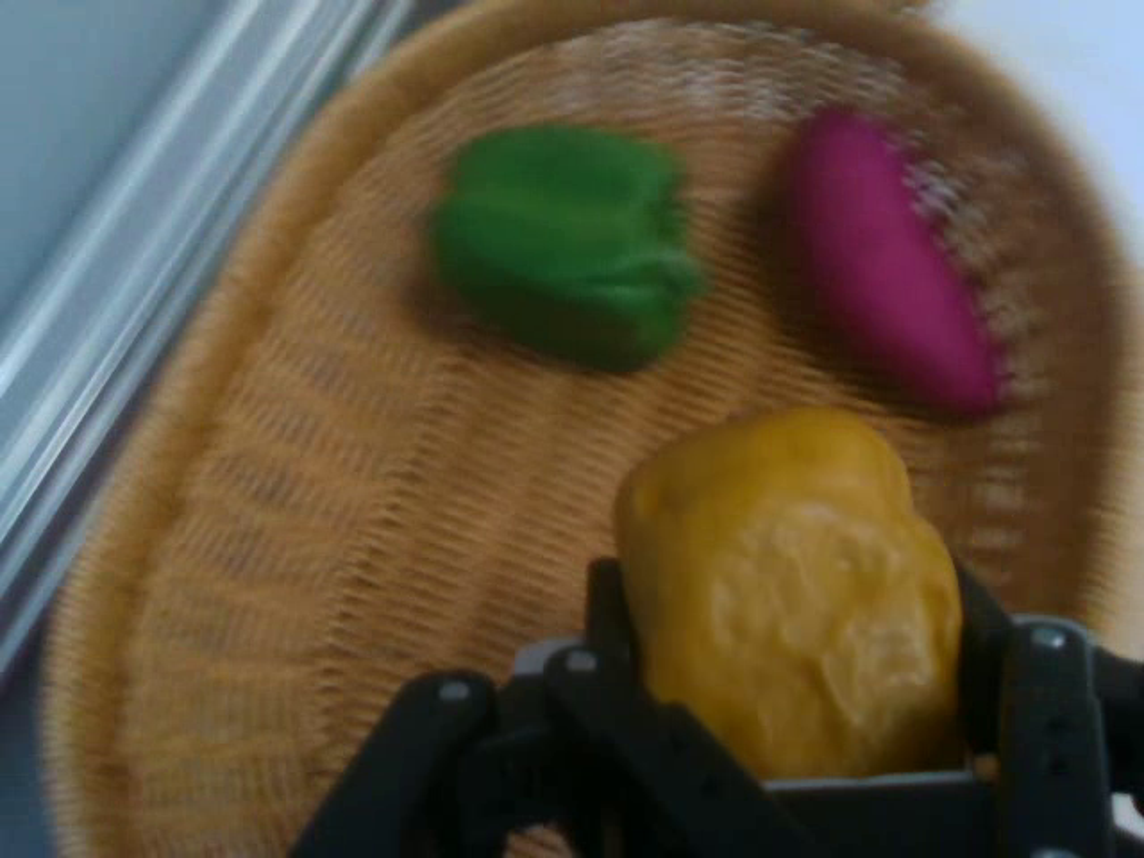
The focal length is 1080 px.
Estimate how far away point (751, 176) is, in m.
0.370
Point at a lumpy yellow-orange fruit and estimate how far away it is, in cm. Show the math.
Location: (794, 588)
Edge pixels: (631, 611), (956, 579)
Span in the image = sqrt((956 - 631)^2 + (611 - 579)^2) = 327 px
True span: about 4.5 cm
Depth = focal length * true span / span in the image = 1080 * 4.5 / 327 = 14.9 cm
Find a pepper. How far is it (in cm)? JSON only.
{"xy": [562, 243], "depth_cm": 32.5}
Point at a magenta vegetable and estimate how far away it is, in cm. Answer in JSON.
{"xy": [889, 254], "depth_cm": 32.8}
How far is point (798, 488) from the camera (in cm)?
15.2
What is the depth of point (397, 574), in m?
0.353
